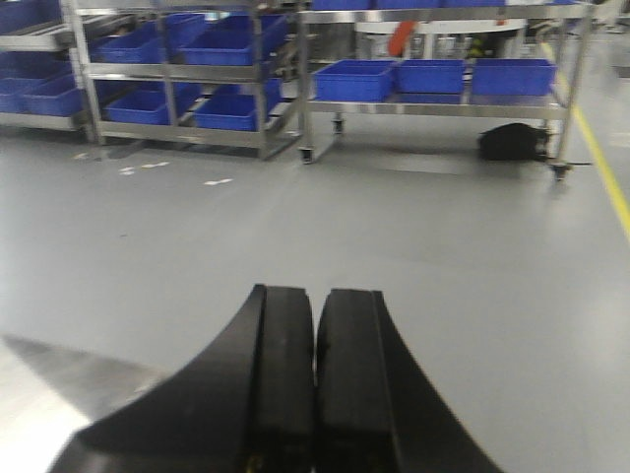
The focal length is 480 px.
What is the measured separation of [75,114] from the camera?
333.9cm

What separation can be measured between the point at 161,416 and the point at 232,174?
276.6 cm

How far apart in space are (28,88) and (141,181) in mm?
1366

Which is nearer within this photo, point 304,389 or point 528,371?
point 304,389

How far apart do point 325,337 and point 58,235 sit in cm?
237.2

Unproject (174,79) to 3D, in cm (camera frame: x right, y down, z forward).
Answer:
(-80.2, -82.8, 299.3)

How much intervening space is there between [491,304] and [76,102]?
2.98 metres

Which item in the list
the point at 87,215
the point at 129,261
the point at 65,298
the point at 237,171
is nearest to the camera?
the point at 65,298

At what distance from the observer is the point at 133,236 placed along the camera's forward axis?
213.7cm

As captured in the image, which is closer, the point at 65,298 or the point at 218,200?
the point at 65,298

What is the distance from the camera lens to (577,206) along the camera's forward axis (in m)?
2.24

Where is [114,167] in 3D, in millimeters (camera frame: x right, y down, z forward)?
(-1170, -289, 2991)

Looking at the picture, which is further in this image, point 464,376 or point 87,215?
point 87,215

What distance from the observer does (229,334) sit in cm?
9.7

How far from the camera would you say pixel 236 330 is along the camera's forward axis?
0.327 ft

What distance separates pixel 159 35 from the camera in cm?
293.8

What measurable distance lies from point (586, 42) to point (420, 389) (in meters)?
2.62

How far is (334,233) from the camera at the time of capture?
2.09 m

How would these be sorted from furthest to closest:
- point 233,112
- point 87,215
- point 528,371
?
point 233,112
point 87,215
point 528,371

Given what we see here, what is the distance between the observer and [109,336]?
153.0 centimetres

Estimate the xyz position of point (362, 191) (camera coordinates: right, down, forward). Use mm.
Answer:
(295, -116, 2493)

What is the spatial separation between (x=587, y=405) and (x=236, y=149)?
250.7 cm

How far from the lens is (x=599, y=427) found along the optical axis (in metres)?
1.15
